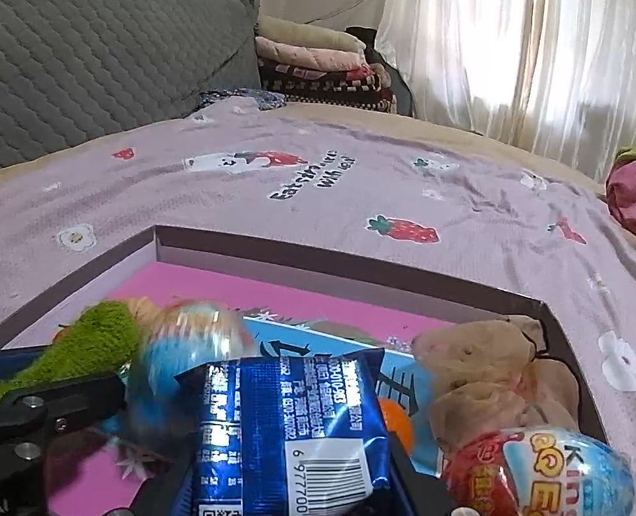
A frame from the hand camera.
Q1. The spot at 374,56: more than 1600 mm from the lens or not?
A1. Yes

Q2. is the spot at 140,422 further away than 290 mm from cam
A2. No

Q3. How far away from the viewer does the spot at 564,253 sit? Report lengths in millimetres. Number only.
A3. 421

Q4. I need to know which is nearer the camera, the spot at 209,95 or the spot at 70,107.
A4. spot at 70,107

